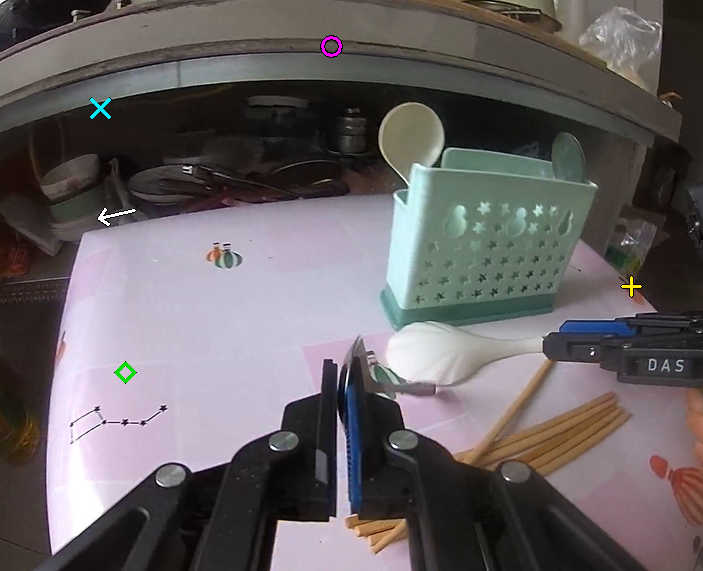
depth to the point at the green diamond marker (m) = 0.231
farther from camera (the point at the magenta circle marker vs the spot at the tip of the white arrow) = spot at the tip of the white arrow
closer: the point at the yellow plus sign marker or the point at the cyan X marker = point at the yellow plus sign marker
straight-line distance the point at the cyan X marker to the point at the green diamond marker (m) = 0.887
